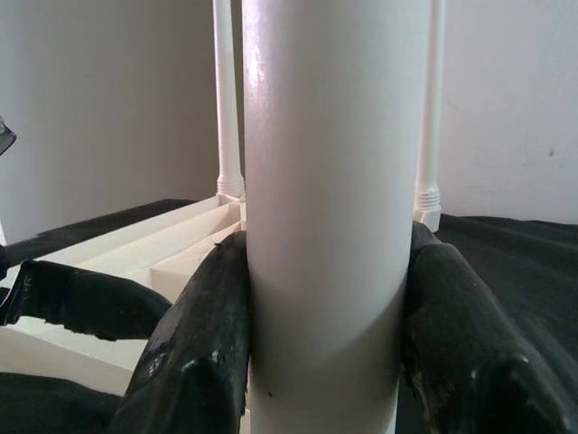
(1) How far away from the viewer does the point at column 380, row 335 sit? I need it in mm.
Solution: About 70mm
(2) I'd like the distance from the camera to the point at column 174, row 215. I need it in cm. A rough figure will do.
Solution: About 48cm
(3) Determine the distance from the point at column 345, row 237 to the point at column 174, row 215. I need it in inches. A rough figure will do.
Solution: About 17in
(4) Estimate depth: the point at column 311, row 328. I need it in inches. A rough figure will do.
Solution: About 3in
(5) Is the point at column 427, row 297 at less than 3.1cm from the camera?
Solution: No
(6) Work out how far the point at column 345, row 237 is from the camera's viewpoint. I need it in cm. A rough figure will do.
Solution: About 6cm
